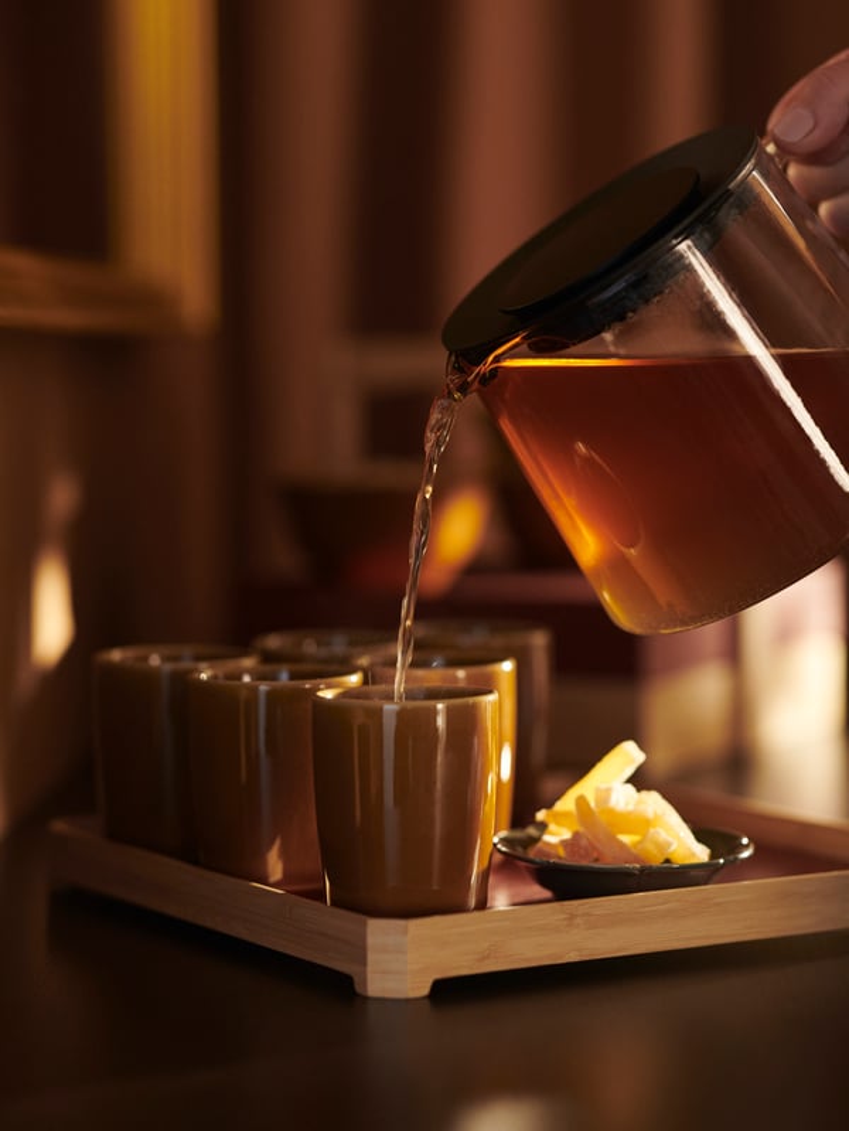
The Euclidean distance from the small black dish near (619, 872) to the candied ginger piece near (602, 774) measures 7.6 centimeters.
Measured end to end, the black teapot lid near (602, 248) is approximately 13.1 centimeters.
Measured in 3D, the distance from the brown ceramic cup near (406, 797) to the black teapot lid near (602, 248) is 20.1 centimeters.
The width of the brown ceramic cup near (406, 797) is 7.7 centimeters.
